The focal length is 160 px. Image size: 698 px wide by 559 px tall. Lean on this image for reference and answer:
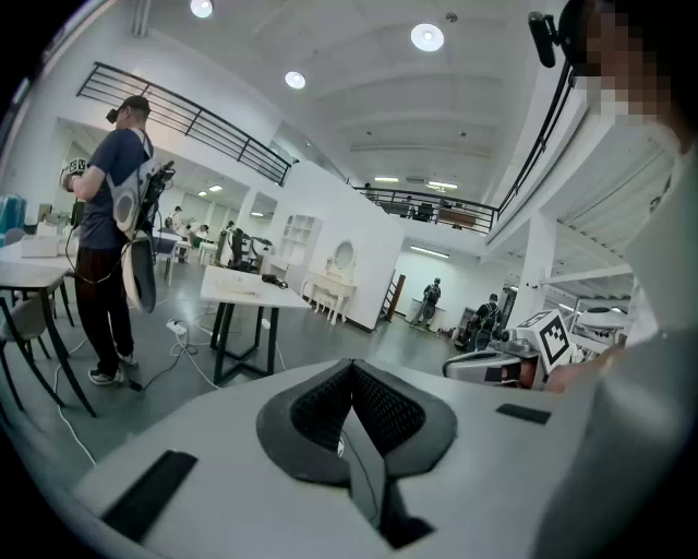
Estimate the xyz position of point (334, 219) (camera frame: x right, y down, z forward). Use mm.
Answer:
(-369, -1369, 3671)

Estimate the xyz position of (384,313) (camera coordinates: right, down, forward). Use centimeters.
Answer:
(96.5, 98.2, 454.1)

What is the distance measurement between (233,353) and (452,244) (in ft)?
15.906

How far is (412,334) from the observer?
3856mm

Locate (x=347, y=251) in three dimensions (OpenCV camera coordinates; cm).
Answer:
(-6.1, -58.2, 344.5)

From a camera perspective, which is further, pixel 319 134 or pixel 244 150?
pixel 319 134

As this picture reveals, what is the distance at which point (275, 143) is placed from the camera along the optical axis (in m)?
5.645

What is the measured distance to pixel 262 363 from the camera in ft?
4.588

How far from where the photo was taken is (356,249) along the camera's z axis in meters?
3.372

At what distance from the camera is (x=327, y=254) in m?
3.673

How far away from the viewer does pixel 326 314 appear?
3327 mm

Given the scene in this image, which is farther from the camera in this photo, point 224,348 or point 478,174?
point 478,174

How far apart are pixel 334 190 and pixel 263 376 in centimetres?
395.2

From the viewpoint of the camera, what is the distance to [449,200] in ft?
13.291

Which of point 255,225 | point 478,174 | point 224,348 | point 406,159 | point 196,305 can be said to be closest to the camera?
point 224,348

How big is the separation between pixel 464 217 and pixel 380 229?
2.833m

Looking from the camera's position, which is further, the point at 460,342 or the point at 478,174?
the point at 478,174

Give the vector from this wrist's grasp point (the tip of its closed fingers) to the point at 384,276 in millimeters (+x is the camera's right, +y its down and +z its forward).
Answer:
(640, -99, 2973)

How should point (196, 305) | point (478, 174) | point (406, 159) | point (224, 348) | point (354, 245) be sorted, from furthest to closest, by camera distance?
point (406, 159)
point (478, 174)
point (354, 245)
point (196, 305)
point (224, 348)

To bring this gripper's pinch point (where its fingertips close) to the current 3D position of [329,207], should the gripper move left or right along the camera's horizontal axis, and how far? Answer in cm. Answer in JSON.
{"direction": "left", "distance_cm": 49.6}

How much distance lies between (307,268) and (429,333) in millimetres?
3825

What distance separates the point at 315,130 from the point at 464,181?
655.7 centimetres

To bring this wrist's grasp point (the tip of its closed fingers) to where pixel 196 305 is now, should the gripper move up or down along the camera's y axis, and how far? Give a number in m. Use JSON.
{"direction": "down", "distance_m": 0.316}

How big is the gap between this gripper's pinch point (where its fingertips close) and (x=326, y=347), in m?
2.211

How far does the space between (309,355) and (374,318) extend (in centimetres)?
161.5

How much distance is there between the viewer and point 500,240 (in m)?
2.544

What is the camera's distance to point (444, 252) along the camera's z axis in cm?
499.8
